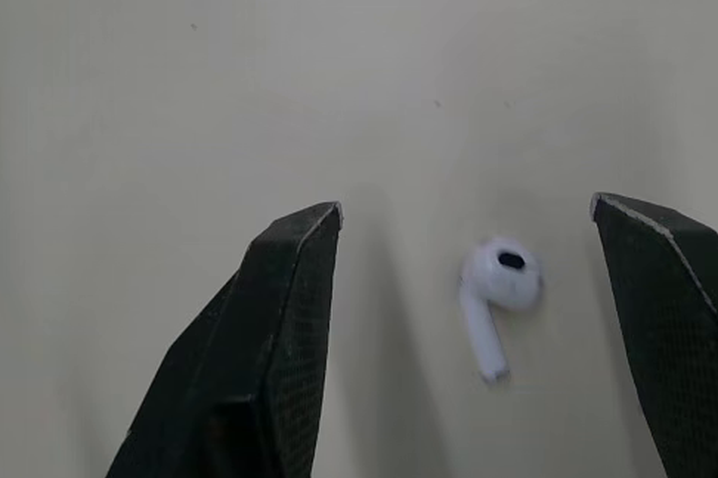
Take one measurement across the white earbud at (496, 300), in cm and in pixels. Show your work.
Physical size ~ 2.8 cm
Edge pixels: (482, 375), (509, 239)
Size in pixels = sqrt((509 - 482)**2 + (375 - 239)**2) = 139 px
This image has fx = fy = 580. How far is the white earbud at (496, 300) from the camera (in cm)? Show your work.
Depth = focal length * physical size / size in pixels = 580 * 2.8 / 139 = 11.7 cm
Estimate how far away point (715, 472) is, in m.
0.065
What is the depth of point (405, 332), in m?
0.121
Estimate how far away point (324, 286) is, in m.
0.089
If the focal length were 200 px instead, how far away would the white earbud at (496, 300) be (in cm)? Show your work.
Depth = focal length * physical size / size in pixels = 200 * 2.8 / 139 = 4.0 cm
